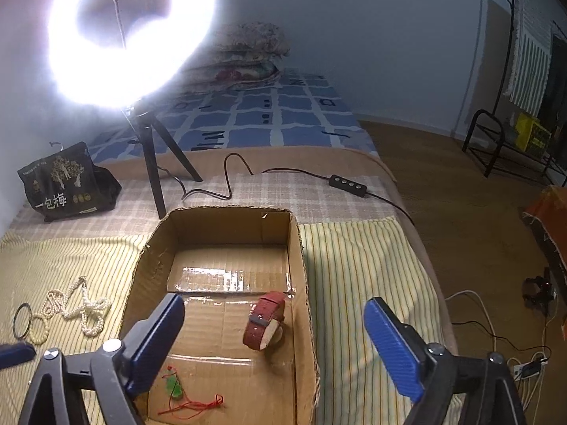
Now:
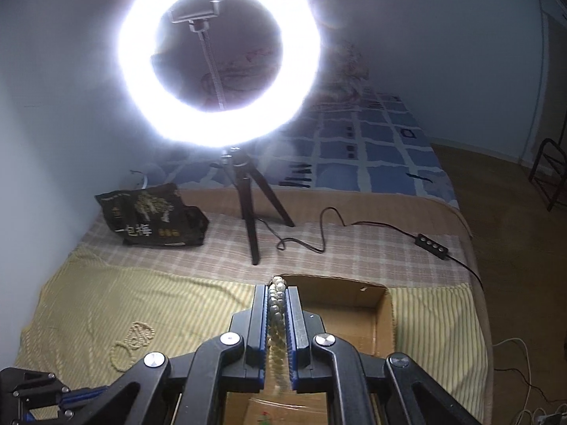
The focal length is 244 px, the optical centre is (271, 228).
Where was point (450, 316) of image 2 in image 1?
[378, 248]
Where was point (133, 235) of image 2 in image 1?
[51, 208]
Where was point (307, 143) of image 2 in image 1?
[223, 115]
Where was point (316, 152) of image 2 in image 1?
[231, 121]
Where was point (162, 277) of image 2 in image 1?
[75, 243]
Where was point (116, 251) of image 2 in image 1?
[37, 229]
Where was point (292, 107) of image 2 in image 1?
[185, 48]
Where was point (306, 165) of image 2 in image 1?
[219, 132]
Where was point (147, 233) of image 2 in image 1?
[63, 203]
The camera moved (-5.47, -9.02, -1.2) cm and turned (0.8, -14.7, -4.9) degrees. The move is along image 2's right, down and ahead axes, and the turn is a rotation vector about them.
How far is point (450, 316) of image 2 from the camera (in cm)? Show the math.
Same point in image 1: (378, 248)
Lens distortion: too large to triangulate
Depth by eye ≈ 28.7 cm
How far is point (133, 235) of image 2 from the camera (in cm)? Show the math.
Same point in image 1: (51, 208)
Lens distortion: too large to triangulate
Depth by eye ≈ 49.0 cm
